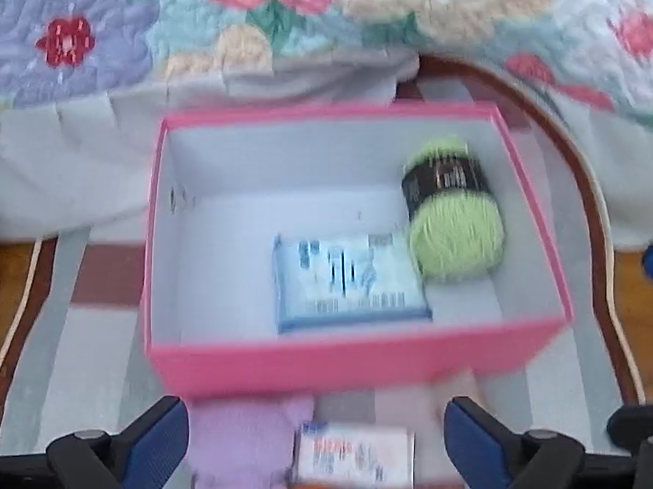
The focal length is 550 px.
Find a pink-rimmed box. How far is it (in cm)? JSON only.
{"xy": [237, 181], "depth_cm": 49.2}
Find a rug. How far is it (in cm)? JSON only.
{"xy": [74, 370], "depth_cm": 41.8}
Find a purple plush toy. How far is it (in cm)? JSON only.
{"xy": [241, 440], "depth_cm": 36.3}
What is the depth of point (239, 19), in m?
0.429
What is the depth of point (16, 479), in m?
0.079
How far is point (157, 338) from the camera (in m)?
0.345
